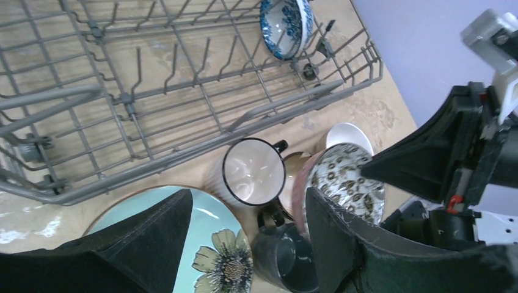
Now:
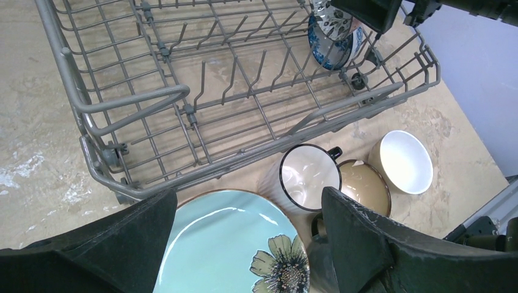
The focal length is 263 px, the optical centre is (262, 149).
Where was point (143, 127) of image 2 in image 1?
[71, 118]
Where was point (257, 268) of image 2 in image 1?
[200, 264]
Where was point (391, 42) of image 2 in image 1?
[343, 33]
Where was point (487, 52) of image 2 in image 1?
[427, 49]
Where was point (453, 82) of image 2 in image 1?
[398, 75]
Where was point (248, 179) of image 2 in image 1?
[193, 172]
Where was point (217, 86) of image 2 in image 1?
[161, 72]
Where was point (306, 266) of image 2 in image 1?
[249, 259]
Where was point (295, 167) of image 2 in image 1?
[243, 159]
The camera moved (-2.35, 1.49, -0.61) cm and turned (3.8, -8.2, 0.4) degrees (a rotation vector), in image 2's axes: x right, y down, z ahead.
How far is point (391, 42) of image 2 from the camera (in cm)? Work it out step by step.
Match in image 1: (343, 33)
Lens distortion: small
Without the rotation = (343, 33) rotated by (-3.8, 8.2, -0.4) degrees = (383, 47)
Shift in x = 383 - 391 = -8 px, too small to triangulate
Depth by eye ≈ 65.2 cm
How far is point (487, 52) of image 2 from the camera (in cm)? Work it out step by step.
Match in image 1: (427, 49)
Lens distortion: small
Without the rotation = (427, 49) rotated by (-3.8, 8.2, -0.4) degrees = (479, 58)
Shift in x = 479 - 487 = -8 px, too small to triangulate
Depth by eye ≈ 60.6 cm
